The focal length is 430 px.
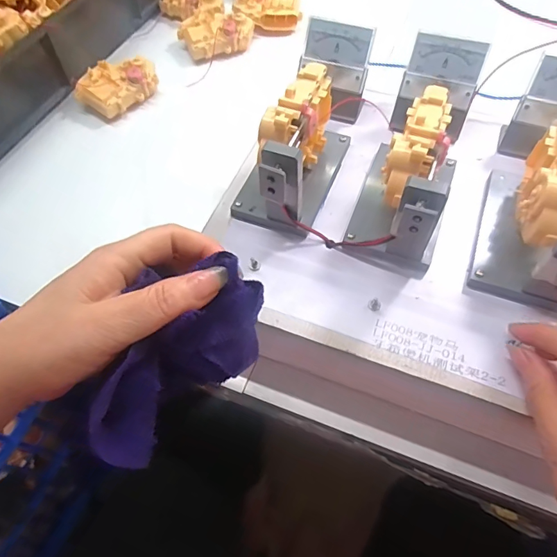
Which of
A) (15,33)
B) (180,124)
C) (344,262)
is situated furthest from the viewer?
(180,124)

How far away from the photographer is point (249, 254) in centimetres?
34.2

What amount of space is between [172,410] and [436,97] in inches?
17.08

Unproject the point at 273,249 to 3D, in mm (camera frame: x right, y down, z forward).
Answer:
(-4, -23, 347)

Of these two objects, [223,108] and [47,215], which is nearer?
[47,215]

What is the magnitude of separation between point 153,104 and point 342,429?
466 mm

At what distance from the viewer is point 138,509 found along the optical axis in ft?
1.59

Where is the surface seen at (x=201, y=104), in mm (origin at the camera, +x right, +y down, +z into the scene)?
(-108, -244, 601)

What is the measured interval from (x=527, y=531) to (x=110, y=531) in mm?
413

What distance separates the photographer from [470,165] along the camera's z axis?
0.39 meters

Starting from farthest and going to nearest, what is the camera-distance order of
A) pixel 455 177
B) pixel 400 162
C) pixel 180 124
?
pixel 180 124
pixel 455 177
pixel 400 162

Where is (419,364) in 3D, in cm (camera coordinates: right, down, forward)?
(9.7, 5.9, 29.5)

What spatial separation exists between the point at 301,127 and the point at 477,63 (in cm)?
17.6

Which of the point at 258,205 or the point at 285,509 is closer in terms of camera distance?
the point at 258,205

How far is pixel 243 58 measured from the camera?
23.61 inches

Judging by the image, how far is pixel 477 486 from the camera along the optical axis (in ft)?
1.07

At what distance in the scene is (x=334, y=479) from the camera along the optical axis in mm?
859

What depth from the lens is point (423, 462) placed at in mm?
337

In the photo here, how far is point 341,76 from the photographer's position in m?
0.40

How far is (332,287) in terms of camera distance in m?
0.33

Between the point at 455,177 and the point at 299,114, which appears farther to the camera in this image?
the point at 455,177

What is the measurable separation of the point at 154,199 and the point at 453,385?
501mm

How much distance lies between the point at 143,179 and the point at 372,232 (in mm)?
402
